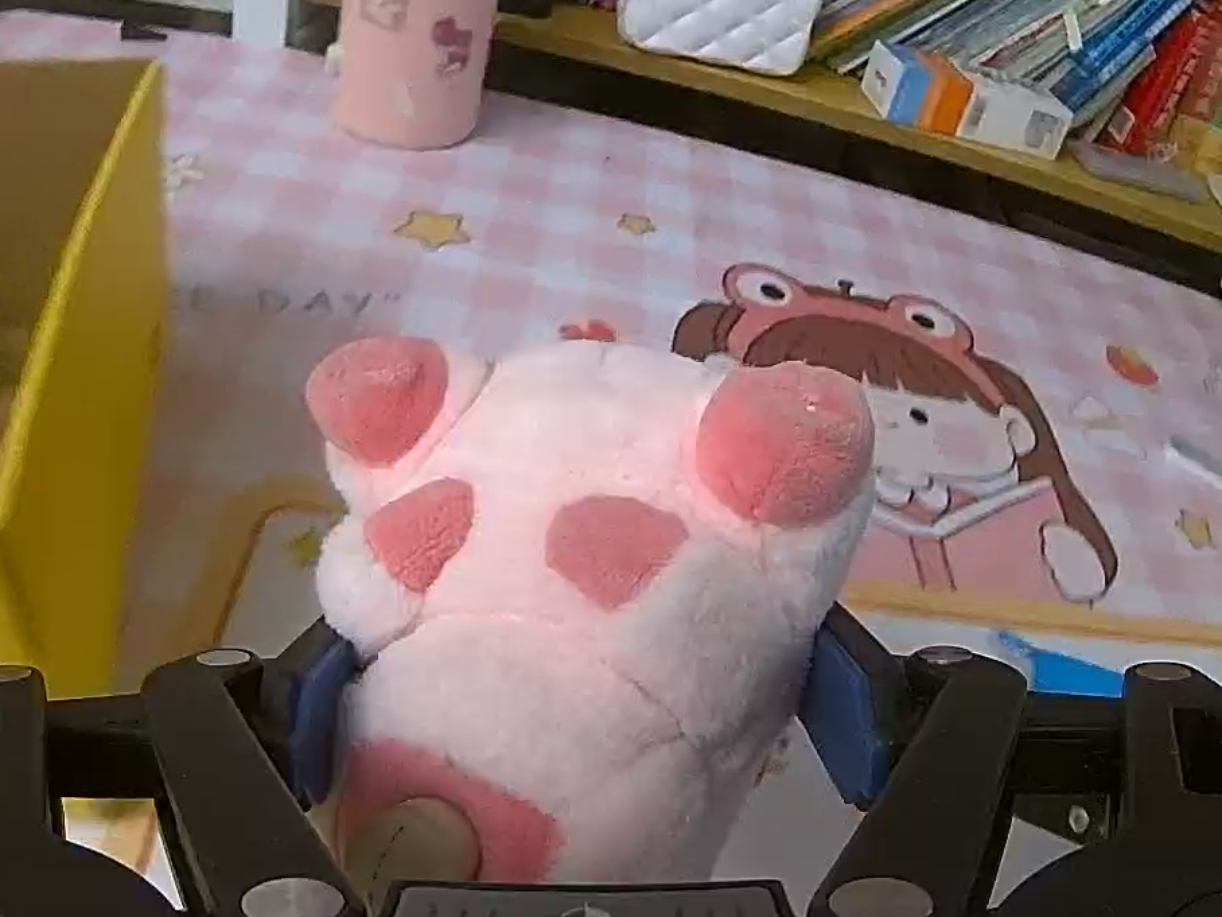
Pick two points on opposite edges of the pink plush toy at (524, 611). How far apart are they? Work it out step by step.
Real size ≈ 6.1 cm
Endpoints: (322, 607), (822, 618)
Apparent size = sqrt((822 - 322)^2 + (618 - 607)^2) = 500 px
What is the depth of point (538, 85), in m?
0.668
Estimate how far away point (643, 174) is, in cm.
58.4
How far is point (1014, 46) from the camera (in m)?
0.667
